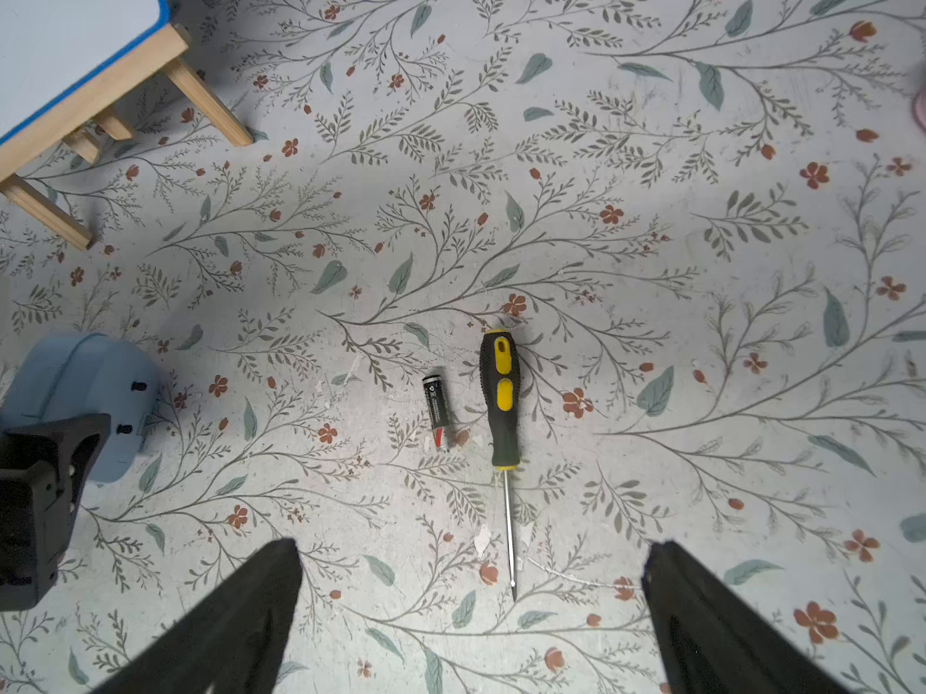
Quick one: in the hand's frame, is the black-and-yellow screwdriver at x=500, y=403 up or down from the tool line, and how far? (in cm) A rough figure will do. Go 5 centimetres down.
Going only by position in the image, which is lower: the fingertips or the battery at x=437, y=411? The fingertips are lower in the image.
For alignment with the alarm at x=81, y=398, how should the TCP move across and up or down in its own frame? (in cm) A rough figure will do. The sideways and vertical offset from the gripper's axis to the alarm at x=81, y=398 is 25 centimetres to the left and 5 centimetres down.
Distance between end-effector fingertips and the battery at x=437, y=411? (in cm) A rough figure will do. Looks like 17 centimetres.
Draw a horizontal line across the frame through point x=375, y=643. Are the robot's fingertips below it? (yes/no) No.
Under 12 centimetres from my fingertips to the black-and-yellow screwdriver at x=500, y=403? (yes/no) no
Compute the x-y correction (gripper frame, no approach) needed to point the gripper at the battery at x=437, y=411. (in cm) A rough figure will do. It's 3 centimetres to the left and 7 centimetres down.
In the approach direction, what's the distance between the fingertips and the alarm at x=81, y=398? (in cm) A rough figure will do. About 14 centimetres.
